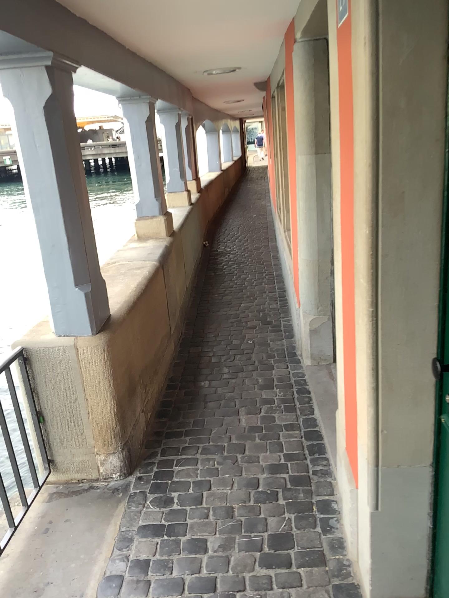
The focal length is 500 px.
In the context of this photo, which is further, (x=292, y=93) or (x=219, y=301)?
(x=219, y=301)

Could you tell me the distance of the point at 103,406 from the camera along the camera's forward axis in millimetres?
2338

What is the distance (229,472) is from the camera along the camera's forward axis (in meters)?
2.37

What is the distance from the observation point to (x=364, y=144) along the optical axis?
124 centimetres

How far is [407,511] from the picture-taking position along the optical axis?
59.9 inches

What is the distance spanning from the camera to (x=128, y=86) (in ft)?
10.0

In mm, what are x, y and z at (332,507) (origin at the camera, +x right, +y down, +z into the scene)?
(453, 896, 2074)

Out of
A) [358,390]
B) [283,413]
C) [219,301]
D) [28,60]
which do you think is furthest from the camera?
[219,301]

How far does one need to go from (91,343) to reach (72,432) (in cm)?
47

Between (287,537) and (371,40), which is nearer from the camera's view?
(371,40)

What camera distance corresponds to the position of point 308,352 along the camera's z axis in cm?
321

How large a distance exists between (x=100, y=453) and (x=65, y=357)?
1.75ft

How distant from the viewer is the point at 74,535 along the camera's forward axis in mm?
2098

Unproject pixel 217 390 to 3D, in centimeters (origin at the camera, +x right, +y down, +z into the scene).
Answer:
(-4, 62, 316)

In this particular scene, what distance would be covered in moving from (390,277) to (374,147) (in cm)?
34

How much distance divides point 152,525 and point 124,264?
171cm

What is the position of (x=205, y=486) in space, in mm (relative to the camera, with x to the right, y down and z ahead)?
(-82, 894, 2293)

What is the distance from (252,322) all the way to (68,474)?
6.96ft

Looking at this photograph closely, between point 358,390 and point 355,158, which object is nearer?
point 355,158

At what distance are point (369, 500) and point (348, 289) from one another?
26.4 inches

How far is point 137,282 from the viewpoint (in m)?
2.89

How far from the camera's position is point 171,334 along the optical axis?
3.71m

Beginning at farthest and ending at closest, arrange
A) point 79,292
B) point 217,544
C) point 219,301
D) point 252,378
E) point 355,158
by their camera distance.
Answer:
point 219,301 > point 252,378 > point 79,292 > point 217,544 > point 355,158
